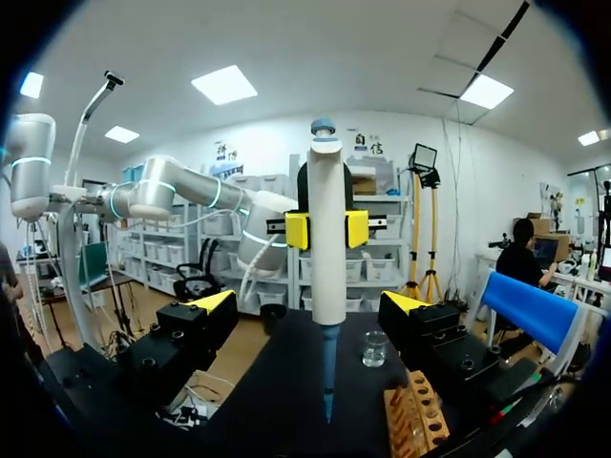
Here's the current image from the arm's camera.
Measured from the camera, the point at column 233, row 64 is 1430 mm away.
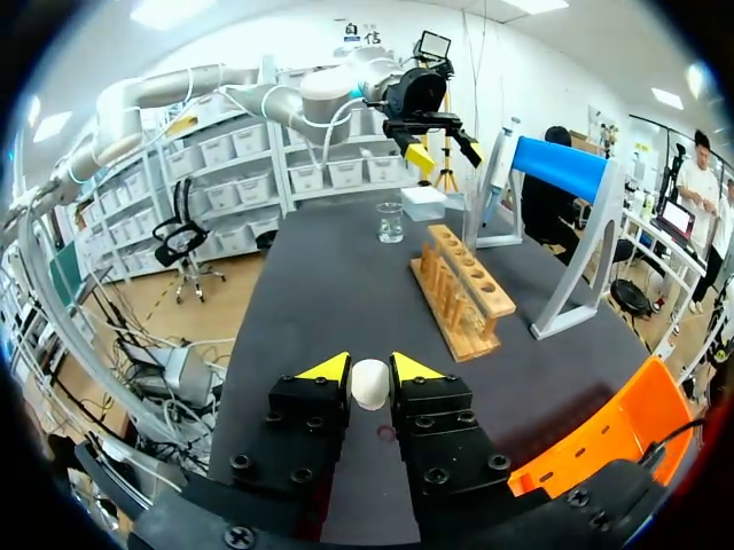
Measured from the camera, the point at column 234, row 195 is 1765 mm away.
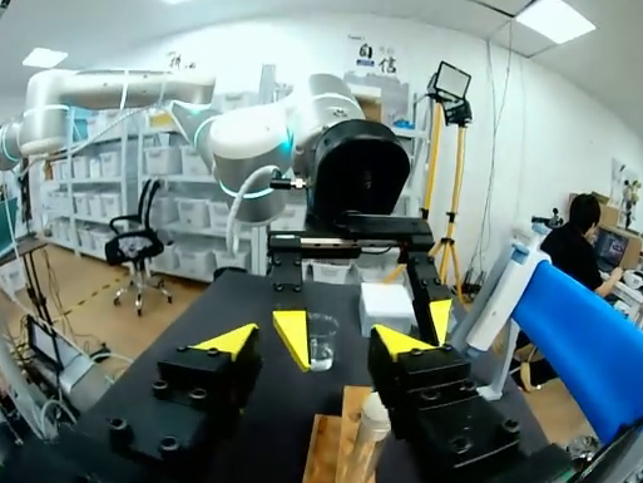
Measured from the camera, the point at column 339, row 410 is 333 mm away.
